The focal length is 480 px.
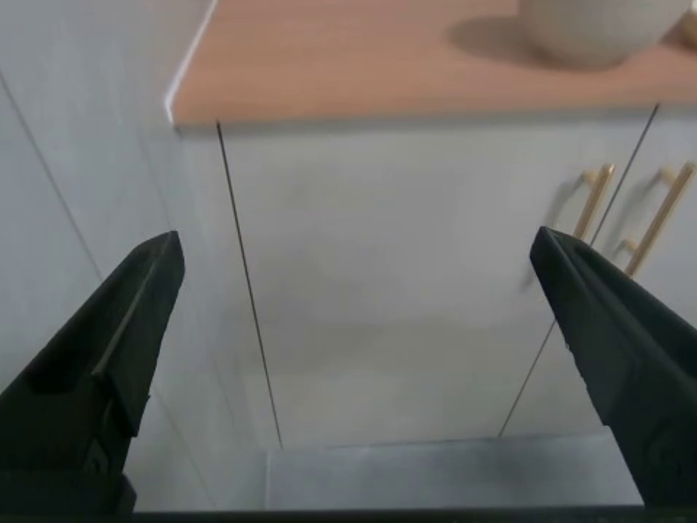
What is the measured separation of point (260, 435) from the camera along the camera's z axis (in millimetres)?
862

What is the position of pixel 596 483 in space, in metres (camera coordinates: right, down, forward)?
(0.471, 0.423, 0.913)

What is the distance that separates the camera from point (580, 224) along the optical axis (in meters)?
0.454

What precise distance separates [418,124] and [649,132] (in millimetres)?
186

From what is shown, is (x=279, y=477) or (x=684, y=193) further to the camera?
(x=279, y=477)

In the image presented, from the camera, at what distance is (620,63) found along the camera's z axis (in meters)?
0.386

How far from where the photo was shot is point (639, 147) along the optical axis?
1.294 ft

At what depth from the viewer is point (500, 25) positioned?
0.462 m

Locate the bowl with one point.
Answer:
(593, 23)

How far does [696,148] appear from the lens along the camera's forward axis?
40.1 cm

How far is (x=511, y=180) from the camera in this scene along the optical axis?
1.368ft

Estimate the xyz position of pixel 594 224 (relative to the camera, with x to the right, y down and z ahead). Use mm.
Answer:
(230, -35, 454)

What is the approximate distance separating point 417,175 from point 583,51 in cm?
15.8

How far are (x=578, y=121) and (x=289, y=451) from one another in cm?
77.9

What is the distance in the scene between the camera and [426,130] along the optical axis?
1.234ft

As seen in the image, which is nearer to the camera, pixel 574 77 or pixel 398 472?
pixel 574 77

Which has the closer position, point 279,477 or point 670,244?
point 670,244

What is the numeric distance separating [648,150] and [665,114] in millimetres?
32
